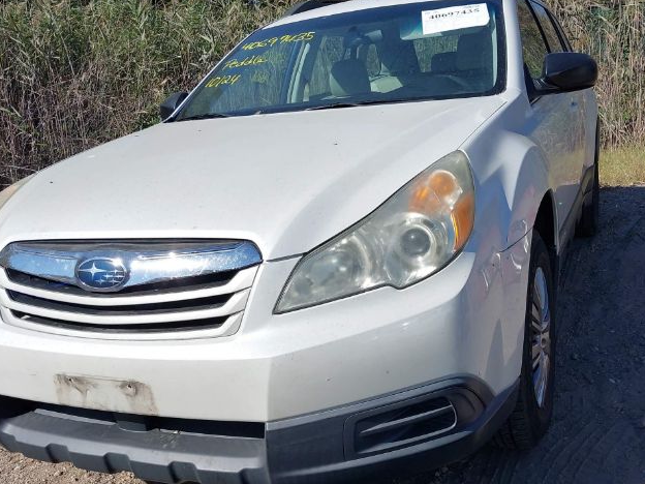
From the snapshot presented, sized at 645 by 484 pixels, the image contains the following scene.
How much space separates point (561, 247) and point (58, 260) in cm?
210

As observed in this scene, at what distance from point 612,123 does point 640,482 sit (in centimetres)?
722

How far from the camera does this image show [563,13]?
8.65 m

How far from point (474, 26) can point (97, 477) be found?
7.89ft

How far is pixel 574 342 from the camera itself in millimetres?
3261

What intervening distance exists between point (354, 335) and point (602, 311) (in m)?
2.37

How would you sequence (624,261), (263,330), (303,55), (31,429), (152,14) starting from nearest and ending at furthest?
(263,330) < (31,429) < (303,55) < (624,261) < (152,14)

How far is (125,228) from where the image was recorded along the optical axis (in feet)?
6.17

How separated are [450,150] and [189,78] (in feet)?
19.3

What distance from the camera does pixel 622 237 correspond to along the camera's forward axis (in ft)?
15.9

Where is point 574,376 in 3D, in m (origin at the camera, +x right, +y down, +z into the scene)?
(1.07, 0.58, 2.93)

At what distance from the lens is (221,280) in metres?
1.76

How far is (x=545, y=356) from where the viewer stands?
2469 millimetres

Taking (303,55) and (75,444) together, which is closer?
(75,444)

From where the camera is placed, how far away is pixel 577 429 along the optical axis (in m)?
2.51

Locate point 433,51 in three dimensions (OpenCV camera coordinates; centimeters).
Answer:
(50, -85, 307)

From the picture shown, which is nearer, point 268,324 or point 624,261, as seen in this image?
point 268,324

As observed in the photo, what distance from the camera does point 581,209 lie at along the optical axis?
4.20m

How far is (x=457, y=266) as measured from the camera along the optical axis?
176 cm

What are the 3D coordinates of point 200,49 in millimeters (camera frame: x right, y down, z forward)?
(-1316, -2076, 7488)

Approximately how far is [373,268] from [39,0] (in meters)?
6.42

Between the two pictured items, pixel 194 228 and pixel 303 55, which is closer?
pixel 194 228

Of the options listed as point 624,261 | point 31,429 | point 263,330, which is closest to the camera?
point 263,330
